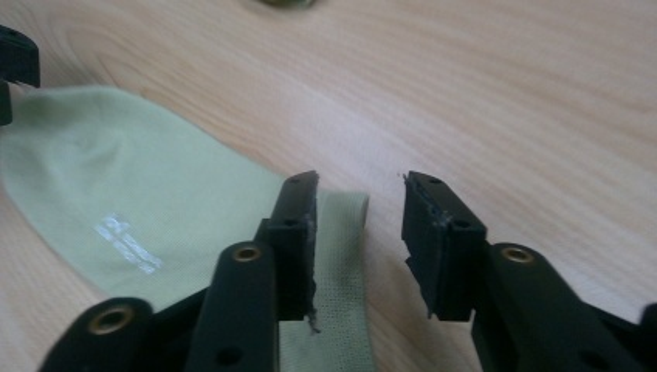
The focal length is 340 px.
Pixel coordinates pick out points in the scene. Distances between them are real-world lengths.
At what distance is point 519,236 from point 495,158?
0.034 metres

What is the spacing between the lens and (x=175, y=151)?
0.160m

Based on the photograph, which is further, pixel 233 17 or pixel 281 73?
pixel 233 17

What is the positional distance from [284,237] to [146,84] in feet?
0.520

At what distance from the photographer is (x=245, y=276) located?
6.4 centimetres

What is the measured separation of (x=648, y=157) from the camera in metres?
0.134

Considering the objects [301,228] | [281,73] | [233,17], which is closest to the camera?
[301,228]

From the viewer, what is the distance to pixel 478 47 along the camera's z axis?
0.559ft

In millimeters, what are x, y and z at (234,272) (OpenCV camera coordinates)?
(-18, 16, 65)

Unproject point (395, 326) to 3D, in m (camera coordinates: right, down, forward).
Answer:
(0.024, 0.048, 0.116)

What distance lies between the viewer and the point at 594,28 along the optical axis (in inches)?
6.58

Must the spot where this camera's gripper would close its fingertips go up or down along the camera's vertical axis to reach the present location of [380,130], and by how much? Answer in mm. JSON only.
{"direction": "up", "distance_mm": 34}

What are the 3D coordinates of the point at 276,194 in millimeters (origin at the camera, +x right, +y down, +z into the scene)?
(-22, 3, 144)

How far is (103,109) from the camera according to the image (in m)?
0.172

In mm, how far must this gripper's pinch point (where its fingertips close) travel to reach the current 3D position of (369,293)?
30

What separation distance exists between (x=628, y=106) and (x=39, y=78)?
26.8cm

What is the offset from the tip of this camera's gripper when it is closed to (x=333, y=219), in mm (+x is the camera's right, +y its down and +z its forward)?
(-7, 4, 10)

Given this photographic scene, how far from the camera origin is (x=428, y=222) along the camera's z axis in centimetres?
8.2

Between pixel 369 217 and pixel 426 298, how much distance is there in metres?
0.053

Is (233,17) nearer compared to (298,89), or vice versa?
(298,89)

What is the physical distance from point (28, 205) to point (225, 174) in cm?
9.4

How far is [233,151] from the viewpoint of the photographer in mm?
157

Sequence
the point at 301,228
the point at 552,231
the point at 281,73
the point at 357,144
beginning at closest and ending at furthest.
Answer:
the point at 301,228, the point at 552,231, the point at 357,144, the point at 281,73

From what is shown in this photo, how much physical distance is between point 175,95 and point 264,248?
0.140 meters

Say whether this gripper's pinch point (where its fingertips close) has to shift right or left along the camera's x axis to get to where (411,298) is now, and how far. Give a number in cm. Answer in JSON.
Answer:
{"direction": "right", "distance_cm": 2.1}

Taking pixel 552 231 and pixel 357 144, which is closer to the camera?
pixel 552 231

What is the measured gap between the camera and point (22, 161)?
16.6 centimetres
